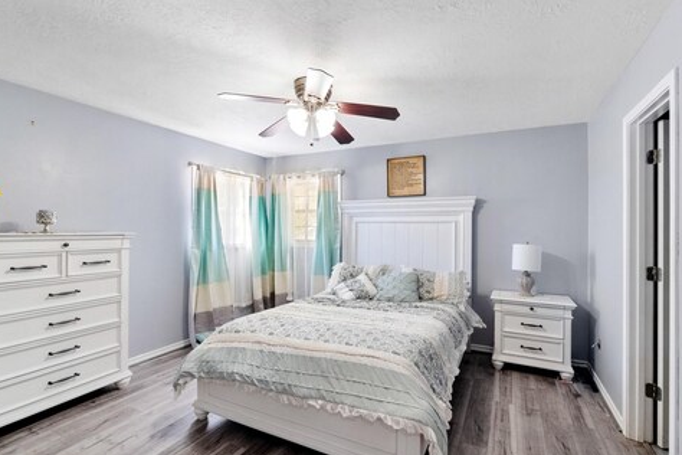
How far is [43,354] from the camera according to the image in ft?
8.22

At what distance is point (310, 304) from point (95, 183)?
2254 millimetres

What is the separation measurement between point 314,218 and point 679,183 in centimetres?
375

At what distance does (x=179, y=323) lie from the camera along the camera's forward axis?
3.95 metres

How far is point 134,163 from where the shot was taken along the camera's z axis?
3.52 m

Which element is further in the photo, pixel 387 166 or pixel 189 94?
pixel 387 166

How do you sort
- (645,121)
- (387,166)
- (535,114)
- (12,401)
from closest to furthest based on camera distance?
(645,121)
(12,401)
(535,114)
(387,166)

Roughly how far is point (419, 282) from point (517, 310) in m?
0.96

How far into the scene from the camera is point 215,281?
13.6 ft

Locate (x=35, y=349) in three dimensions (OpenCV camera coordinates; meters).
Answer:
(-2.10, 0.84, 2.46)

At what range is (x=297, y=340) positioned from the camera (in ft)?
7.03

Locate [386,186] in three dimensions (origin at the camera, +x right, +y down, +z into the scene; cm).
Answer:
(59, -51, 423)

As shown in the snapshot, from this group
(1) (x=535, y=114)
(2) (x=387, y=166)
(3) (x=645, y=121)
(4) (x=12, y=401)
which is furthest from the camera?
(2) (x=387, y=166)

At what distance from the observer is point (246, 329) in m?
2.40

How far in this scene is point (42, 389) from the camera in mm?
2483

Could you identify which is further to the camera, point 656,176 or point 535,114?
point 535,114

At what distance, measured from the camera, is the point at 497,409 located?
8.18 feet

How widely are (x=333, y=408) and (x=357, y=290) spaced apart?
1566 mm

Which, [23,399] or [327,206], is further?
[327,206]

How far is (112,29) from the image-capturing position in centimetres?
194

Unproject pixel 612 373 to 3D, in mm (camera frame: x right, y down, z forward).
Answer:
(2033, 1091, 2408)

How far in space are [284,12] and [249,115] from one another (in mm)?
1649

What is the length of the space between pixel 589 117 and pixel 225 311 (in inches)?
177
